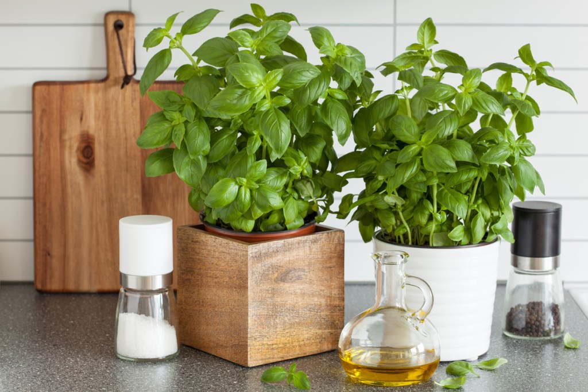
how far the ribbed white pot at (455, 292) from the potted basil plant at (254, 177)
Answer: My estimate is 230mm.
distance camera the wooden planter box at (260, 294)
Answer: 1050mm, roughly.
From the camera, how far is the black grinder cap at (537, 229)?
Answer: 1127mm from the camera.
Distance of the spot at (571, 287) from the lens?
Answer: Its depth is about 1381mm.
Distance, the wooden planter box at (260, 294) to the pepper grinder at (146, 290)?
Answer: I get 119mm.
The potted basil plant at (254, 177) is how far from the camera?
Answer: It's 1007mm away.
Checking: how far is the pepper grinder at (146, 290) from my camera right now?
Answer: Somewhere near 1080mm.
